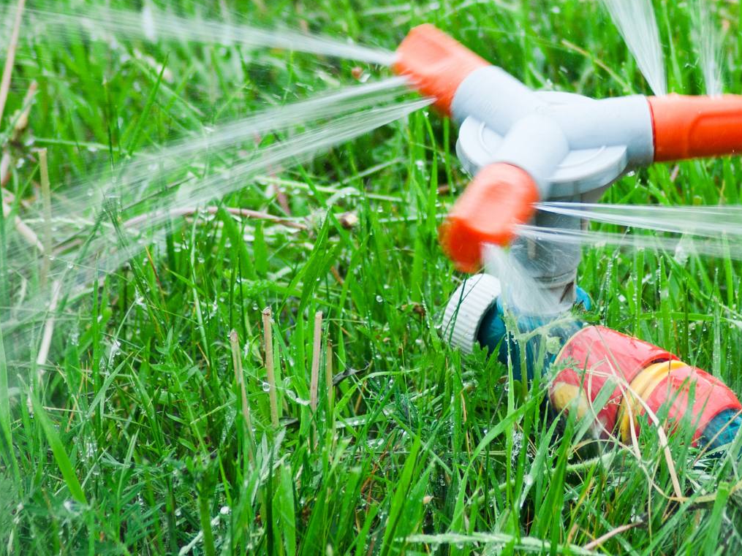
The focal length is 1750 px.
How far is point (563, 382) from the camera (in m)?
0.617
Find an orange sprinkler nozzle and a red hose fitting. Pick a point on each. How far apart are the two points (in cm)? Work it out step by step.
Orange sprinkler nozzle: pixel (704, 125), depth ≈ 58.9 cm
Red hose fitting: pixel (622, 367), depth ≈ 61.3 cm
Offset across the image ≈ 8.9 cm
Depth offset = 61.3 - 58.9 = 2.4 cm
Total distance = √(offset across the image² + depth offset²) = √(8.9² + 2.4²) = 9.2 cm
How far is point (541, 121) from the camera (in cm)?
56.8
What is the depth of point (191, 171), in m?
0.761
